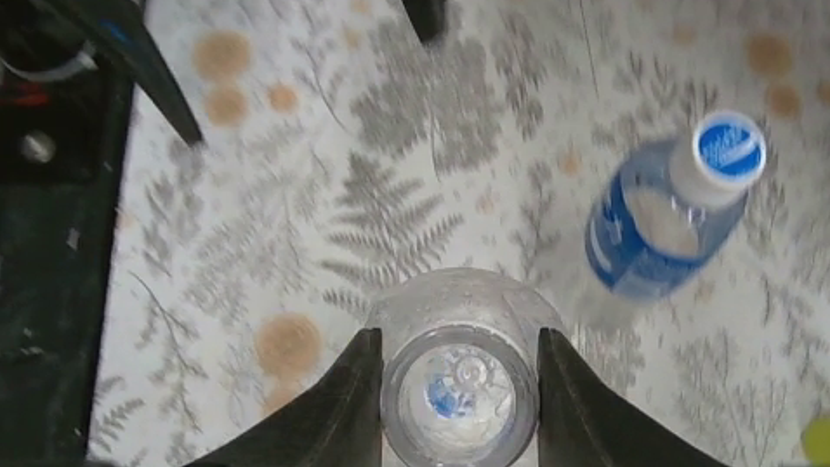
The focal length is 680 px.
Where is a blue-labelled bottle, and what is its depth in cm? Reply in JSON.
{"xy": [671, 207], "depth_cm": 28.2}
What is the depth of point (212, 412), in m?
0.412
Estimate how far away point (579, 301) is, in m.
0.451
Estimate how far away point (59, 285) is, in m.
0.430
